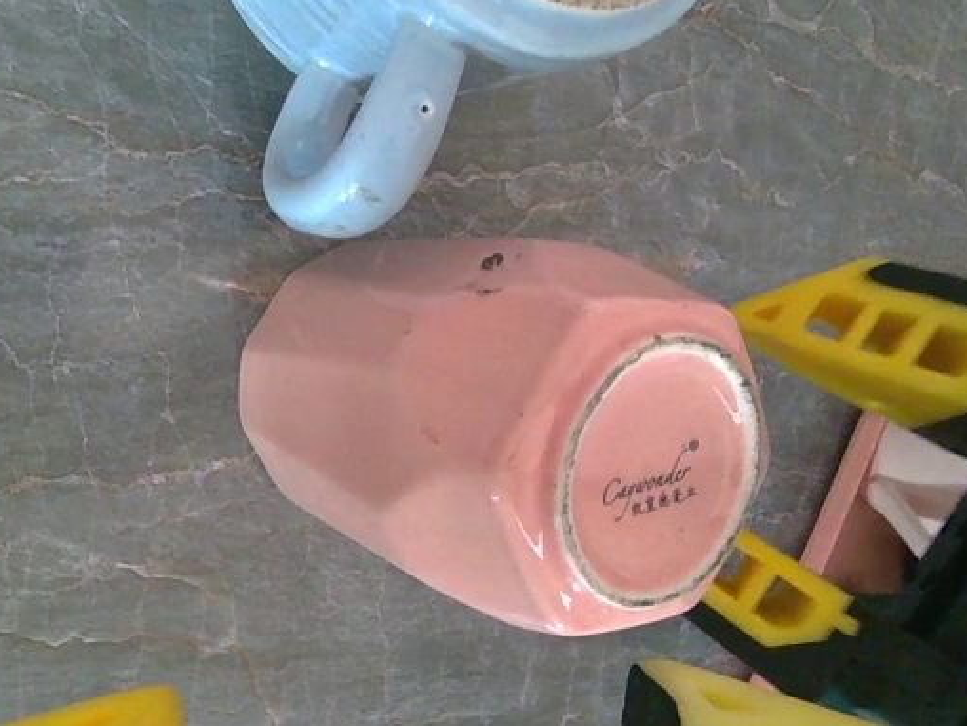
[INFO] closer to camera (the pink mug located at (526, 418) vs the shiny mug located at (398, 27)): pink mug
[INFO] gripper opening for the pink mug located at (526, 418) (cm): 6.9
